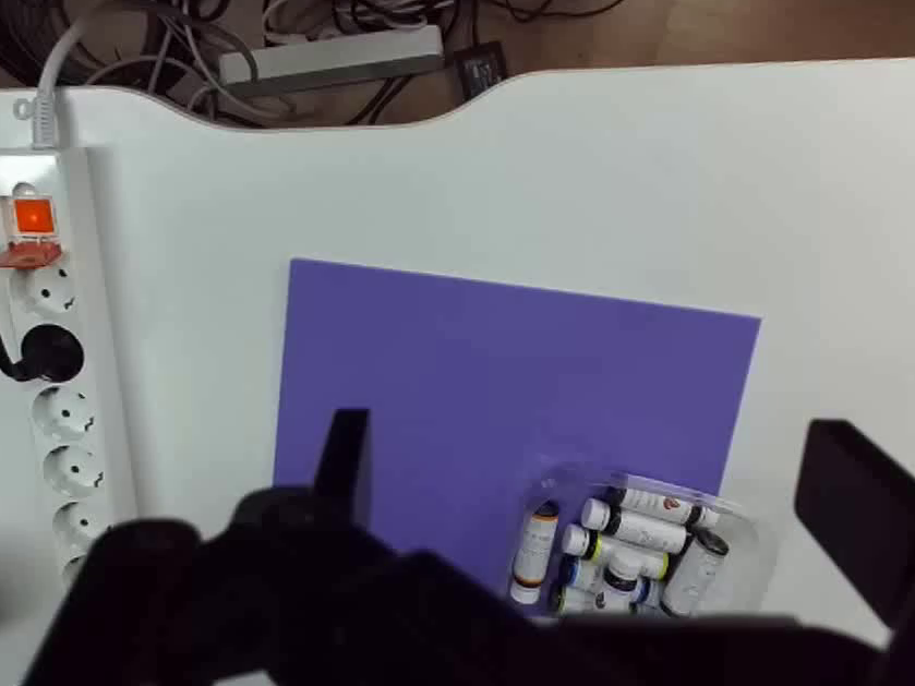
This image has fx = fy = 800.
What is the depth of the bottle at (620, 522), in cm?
57.6
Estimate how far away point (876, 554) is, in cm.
13.3
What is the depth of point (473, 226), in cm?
53.3
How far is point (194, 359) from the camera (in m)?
0.559
